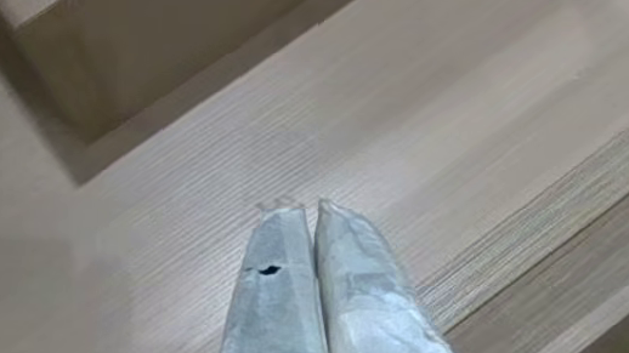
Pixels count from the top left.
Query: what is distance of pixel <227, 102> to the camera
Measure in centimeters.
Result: Approximately 37.4 cm
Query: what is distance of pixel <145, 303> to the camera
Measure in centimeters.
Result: Approximately 33.9 cm
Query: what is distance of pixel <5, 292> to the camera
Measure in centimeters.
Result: Approximately 33.5 cm
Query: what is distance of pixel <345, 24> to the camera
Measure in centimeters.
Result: Approximately 39.2 cm
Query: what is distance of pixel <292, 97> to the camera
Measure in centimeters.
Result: Approximately 37.8 cm
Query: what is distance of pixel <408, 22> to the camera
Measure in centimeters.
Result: Approximately 39.6 cm
